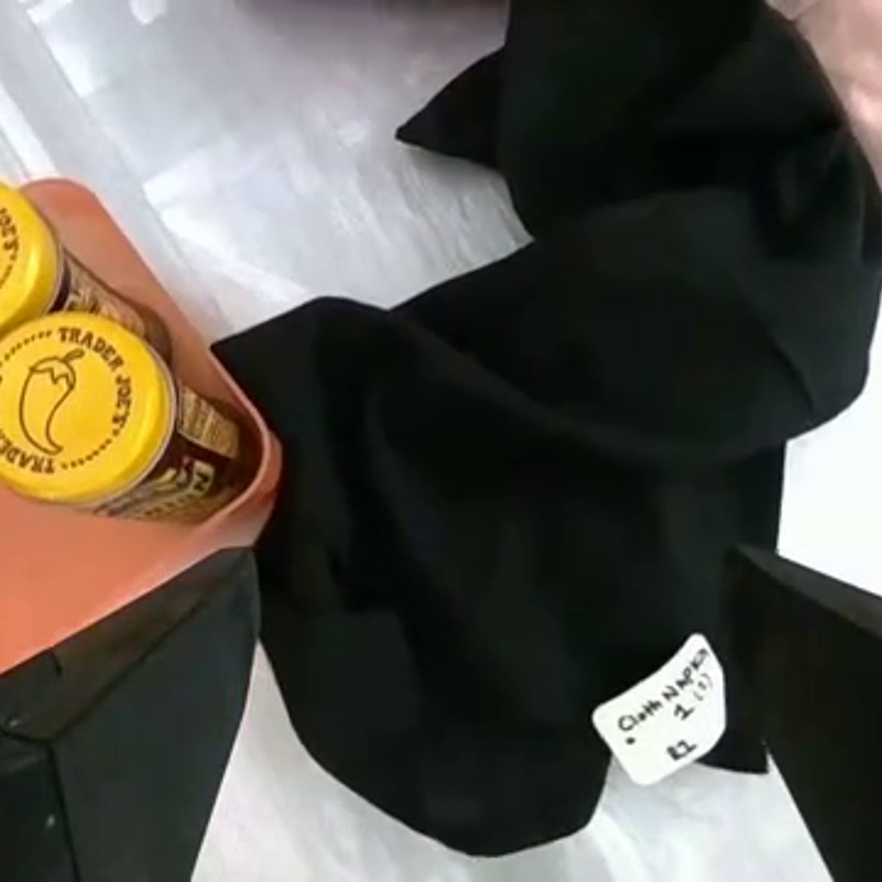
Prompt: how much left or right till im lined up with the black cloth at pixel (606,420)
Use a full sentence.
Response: Taken left-right from the claw, the black cloth at pixel (606,420) is located 5 cm right.

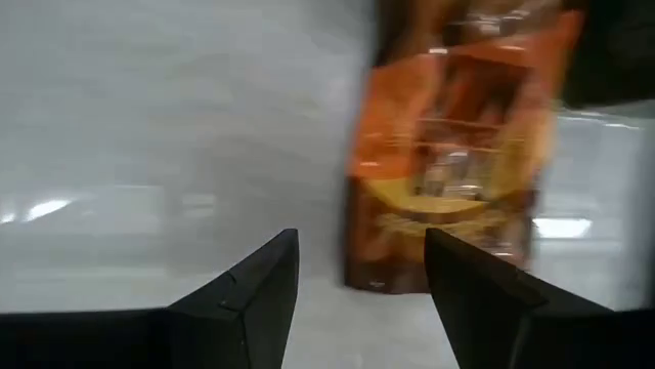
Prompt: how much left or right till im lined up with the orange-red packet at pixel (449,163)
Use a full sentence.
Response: Taken left-right from the claw, the orange-red packet at pixel (449,163) is located 3 cm right.

